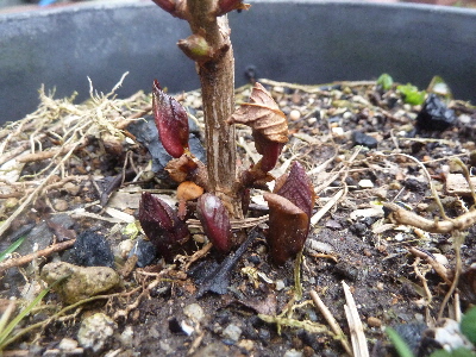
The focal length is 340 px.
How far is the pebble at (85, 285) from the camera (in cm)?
11.5
